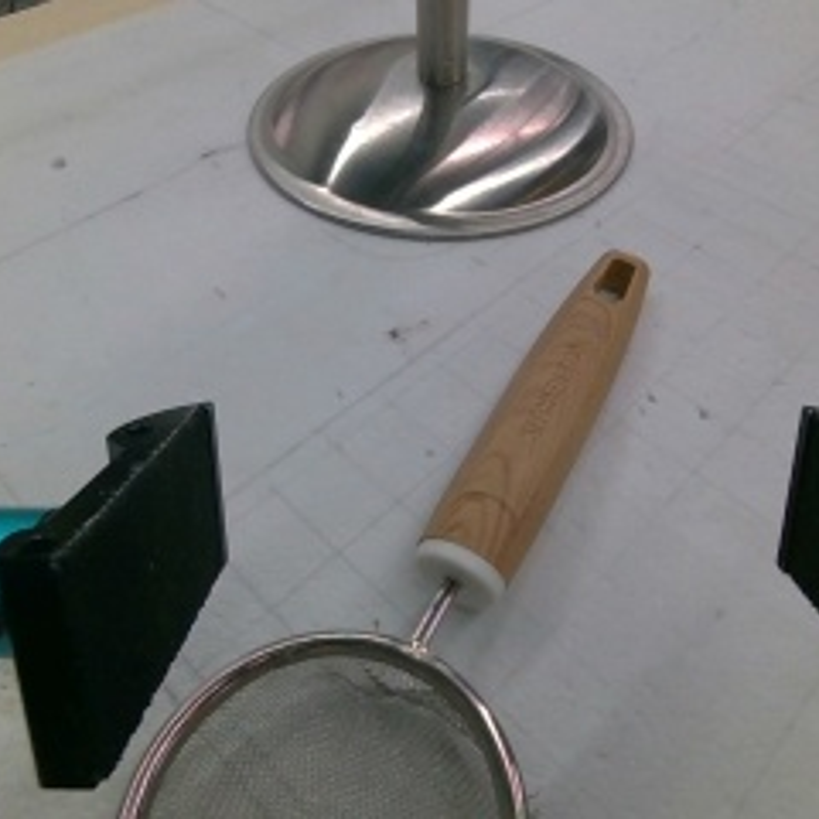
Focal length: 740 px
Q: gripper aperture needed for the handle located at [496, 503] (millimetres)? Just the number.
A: 22
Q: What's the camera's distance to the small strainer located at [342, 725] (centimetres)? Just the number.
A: 14.8
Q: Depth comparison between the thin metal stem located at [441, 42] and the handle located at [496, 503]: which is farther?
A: thin metal stem
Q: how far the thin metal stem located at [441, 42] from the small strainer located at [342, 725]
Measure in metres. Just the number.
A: 0.227
